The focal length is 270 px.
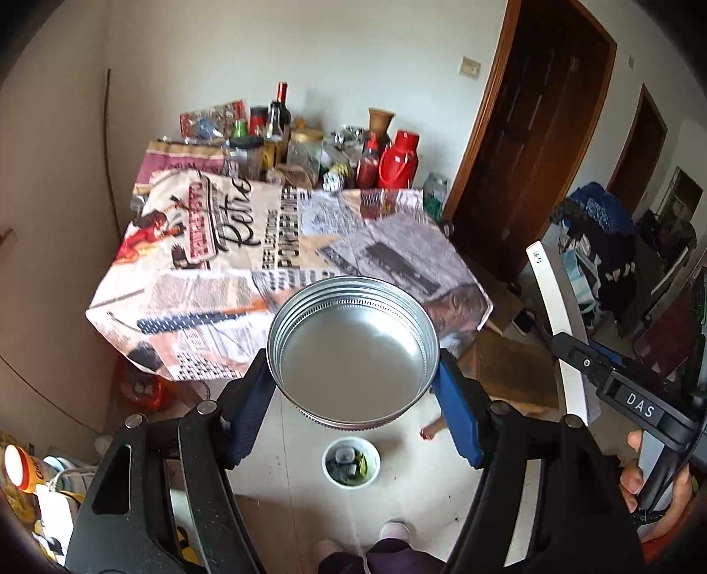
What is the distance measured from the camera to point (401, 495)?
30.60 inches

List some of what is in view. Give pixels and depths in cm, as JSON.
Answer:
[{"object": "table", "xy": [283, 270], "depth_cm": 46.8}, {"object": "wooden door", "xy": [539, 128], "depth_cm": 125.3}, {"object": "red thermos", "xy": [400, 159], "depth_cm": 67.5}, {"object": "round silver metal lid", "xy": [354, 349], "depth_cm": 12.3}, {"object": "small white bin", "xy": [351, 462], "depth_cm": 82.0}]

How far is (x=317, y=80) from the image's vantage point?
0.745 metres

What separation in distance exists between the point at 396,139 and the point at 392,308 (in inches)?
26.76

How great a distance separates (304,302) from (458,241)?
2.298 metres

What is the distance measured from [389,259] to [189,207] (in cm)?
47.9

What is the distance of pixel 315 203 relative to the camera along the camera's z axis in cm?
65.5

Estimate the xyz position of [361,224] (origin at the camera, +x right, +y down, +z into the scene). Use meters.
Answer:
(0.018, -0.139, 0.620)

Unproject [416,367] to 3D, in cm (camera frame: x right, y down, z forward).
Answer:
(2.8, 3.8, 11.8)

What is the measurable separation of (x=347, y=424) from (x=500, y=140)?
2.129 metres

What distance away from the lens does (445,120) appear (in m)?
0.922

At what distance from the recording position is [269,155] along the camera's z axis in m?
0.686

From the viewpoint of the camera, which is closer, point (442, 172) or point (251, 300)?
point (251, 300)

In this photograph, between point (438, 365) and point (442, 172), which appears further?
point (442, 172)

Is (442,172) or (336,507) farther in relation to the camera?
(442,172)

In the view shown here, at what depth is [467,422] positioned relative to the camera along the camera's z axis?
74mm

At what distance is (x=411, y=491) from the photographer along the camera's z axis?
792 mm

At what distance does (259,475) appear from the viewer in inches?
29.61
